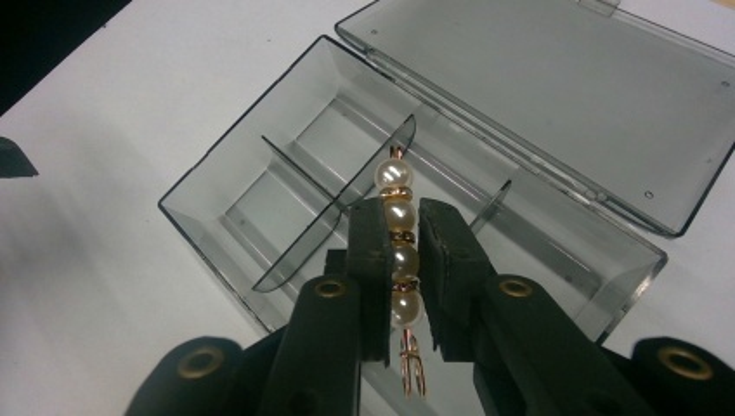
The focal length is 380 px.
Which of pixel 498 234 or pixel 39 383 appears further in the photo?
pixel 39 383

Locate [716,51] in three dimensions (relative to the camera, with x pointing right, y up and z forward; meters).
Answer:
(0.176, 0.079, 0.189)

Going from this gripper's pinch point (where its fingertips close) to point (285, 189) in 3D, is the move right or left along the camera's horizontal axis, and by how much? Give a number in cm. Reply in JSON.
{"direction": "left", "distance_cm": 5.7}

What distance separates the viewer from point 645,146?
18.3 cm

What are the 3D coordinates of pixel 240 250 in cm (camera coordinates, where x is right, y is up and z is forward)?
(-7.3, -2.5, 21.7)

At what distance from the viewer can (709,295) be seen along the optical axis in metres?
0.158

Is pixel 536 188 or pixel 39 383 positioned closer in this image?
pixel 536 188

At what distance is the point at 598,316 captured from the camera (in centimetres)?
15.2

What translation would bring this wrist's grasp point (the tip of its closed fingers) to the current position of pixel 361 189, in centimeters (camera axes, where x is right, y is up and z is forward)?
(-1.2, 1.6, 8.7)

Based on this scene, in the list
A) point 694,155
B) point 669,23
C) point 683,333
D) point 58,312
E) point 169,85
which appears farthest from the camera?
point 169,85

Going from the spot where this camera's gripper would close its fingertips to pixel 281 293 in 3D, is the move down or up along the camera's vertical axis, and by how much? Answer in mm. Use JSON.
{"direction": "down", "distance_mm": 40}

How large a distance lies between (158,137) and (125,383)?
6.14 inches

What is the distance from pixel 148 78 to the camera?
11.10 inches

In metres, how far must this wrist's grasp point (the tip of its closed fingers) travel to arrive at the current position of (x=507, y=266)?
0.091

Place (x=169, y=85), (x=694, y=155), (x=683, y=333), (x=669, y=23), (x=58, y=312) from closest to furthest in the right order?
(x=683, y=333) < (x=694, y=155) < (x=669, y=23) < (x=58, y=312) < (x=169, y=85)

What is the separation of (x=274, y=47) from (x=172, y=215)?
14.4cm

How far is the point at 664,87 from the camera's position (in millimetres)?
190

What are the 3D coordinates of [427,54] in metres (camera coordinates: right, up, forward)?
(0.037, 0.093, 0.229)

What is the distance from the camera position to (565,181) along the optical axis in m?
0.145

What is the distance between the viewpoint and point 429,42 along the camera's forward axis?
232 millimetres

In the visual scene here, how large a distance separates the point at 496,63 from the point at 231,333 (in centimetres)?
21.2

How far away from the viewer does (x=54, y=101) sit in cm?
29.7

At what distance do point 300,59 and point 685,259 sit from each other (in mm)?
202

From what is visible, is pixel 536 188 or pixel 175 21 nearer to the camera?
pixel 536 188

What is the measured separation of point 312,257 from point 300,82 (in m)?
0.095

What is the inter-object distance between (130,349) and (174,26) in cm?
23.8

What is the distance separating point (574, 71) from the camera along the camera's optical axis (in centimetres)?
20.4
